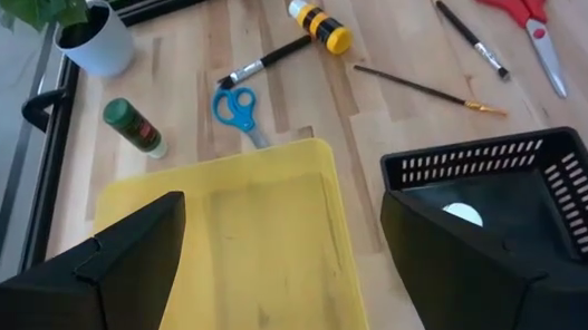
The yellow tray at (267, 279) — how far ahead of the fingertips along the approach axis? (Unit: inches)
The remaining forward travel before the fingers are even with the yellow tray at (267, 279) is 7.8 inches.
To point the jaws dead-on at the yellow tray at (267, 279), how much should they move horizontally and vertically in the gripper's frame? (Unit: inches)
In the gripper frame, pointing the fingers straight at the yellow tray at (267, 279) calls for a shift of 0.2 inches to the right and 7.8 inches down.
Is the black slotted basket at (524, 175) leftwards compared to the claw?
No.
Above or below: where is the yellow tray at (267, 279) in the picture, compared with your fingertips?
In the picture, the yellow tray at (267, 279) is below the fingertips.
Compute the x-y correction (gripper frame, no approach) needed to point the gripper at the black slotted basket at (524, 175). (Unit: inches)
Aligning the claw with the black slotted basket at (524, 175) in gripper coordinates takes 9.6 inches to the right and 3.5 inches down.
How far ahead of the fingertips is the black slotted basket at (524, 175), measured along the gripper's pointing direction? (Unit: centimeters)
The approach depth from the fingertips to the black slotted basket at (524, 175) is about 20.7 centimeters.
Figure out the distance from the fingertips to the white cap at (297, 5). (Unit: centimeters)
The white cap at (297, 5) lies roughly 43.1 centimeters from the fingertips.
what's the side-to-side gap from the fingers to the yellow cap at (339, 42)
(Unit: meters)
The left/right gap between the gripper fingers and the yellow cap at (339, 42) measures 0.096 meters to the right.
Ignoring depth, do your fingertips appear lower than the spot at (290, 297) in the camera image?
No.
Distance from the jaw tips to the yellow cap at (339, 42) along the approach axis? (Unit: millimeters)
The remaining forward travel before the fingers are even with the yellow cap at (339, 42) is 362 millimeters.
